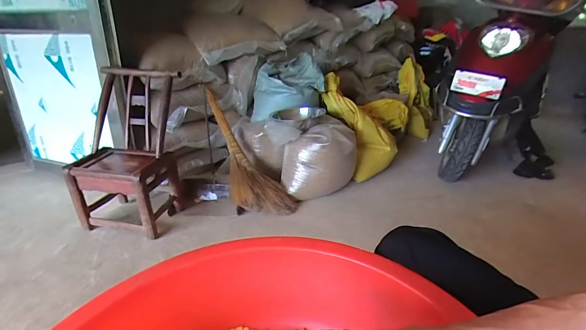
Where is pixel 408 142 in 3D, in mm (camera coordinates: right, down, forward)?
(894, -170, 2435)

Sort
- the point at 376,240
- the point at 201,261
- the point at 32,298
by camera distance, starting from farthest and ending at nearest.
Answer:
the point at 376,240, the point at 32,298, the point at 201,261

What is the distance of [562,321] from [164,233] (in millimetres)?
1323

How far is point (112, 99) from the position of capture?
141.3cm

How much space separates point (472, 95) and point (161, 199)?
1.635 metres

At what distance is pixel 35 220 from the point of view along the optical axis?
138.0cm

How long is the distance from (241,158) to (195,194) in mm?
299

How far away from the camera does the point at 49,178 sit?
5.752 ft

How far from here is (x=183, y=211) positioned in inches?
57.39

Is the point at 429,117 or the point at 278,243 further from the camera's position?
the point at 429,117

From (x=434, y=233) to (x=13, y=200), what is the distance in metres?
1.908

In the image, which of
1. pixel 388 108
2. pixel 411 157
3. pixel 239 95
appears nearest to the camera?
pixel 239 95

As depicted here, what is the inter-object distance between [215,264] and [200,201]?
1136 mm

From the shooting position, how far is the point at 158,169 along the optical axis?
1.303m

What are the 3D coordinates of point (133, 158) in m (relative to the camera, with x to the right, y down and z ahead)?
(-0.677, -0.029, 1.340)

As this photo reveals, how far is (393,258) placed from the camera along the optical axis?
450 mm

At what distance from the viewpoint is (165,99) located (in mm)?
1209

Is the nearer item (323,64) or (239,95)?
(239,95)

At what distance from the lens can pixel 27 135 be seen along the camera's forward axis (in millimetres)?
1732

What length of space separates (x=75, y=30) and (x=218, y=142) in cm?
80.4

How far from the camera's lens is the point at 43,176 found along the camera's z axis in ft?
5.849

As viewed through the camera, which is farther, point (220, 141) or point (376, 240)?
point (220, 141)

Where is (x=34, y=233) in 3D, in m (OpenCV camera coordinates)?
(-1.028, 0.270, 1.250)
